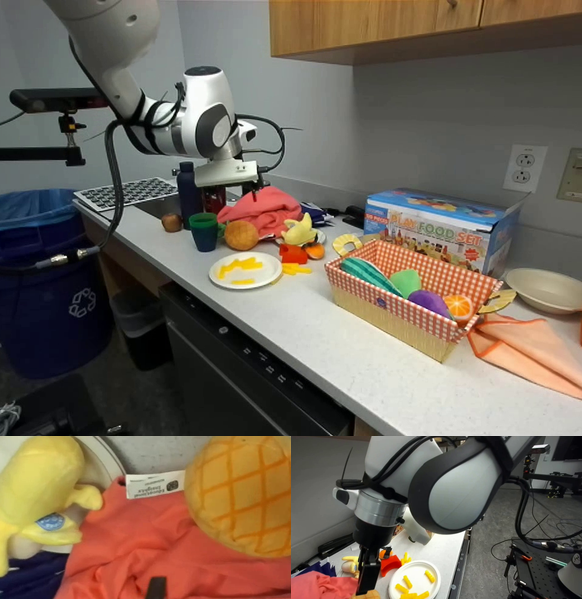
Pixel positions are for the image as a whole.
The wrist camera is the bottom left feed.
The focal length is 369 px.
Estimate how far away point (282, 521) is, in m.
0.232
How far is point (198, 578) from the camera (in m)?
0.308
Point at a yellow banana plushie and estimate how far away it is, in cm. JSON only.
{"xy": [35, 482], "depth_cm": 24.9}
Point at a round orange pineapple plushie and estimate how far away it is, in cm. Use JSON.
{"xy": [255, 492], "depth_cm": 22.4}
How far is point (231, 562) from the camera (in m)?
0.308
